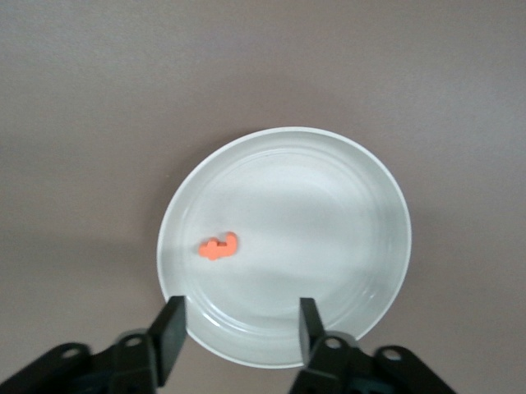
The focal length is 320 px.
fingertips to the beige plate at (329, 205), full move in tool frame pls
[mm] Return JSON. Use signs: + is right and down and forward. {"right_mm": 64, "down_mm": -42, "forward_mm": 100}
